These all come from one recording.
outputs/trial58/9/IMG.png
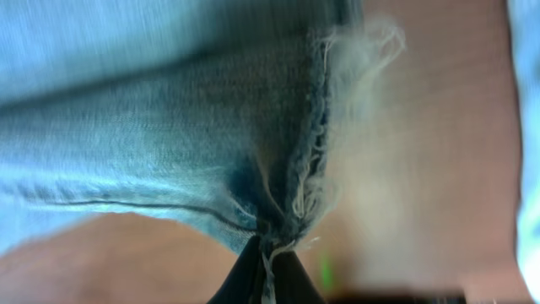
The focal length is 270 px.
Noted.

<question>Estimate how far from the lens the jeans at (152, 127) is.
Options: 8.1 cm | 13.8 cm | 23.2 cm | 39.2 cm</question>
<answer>13.8 cm</answer>
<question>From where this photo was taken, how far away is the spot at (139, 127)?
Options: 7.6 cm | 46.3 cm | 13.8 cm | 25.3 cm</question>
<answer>13.8 cm</answer>
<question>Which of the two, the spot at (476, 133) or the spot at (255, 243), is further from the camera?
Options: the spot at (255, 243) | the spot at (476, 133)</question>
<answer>the spot at (476, 133)</answer>
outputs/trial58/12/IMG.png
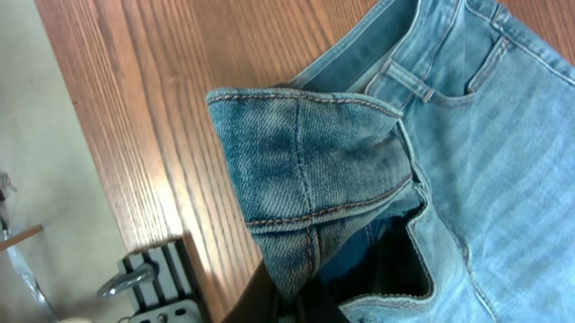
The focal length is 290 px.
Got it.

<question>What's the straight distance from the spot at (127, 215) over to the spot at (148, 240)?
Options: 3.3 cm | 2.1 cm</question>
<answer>3.3 cm</answer>
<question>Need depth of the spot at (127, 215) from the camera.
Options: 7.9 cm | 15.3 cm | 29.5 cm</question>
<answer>29.5 cm</answer>
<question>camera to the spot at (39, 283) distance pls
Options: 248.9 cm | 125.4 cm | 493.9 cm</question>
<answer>125.4 cm</answer>
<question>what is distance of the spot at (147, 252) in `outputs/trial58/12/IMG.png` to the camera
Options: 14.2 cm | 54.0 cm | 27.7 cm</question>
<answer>27.7 cm</answer>
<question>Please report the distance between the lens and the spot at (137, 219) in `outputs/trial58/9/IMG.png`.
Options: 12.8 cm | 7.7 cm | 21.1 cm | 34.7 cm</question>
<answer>21.1 cm</answer>
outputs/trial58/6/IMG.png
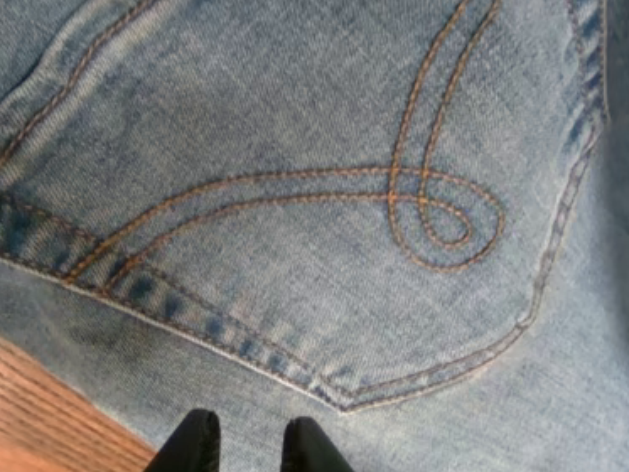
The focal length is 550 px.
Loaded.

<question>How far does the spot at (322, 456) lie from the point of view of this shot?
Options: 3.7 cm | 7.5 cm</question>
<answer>7.5 cm</answer>
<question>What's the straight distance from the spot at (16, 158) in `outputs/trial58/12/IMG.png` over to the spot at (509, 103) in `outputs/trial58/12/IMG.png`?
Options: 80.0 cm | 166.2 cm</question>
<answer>166.2 cm</answer>
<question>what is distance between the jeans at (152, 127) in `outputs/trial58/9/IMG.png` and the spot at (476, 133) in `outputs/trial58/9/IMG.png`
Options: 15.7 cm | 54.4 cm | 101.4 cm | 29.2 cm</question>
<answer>15.7 cm</answer>
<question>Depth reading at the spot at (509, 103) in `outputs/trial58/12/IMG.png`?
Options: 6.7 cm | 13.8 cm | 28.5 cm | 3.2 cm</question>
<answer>28.5 cm</answer>
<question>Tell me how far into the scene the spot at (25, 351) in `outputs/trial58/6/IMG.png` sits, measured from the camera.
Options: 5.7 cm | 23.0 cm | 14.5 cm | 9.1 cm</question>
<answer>14.5 cm</answer>
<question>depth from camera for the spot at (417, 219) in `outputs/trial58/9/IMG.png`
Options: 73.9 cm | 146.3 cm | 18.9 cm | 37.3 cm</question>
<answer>18.9 cm</answer>
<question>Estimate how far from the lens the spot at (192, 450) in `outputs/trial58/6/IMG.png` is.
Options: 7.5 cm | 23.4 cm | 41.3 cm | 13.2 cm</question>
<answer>7.5 cm</answer>
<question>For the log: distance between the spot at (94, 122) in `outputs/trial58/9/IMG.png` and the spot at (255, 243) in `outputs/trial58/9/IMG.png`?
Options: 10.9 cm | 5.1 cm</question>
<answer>10.9 cm</answer>
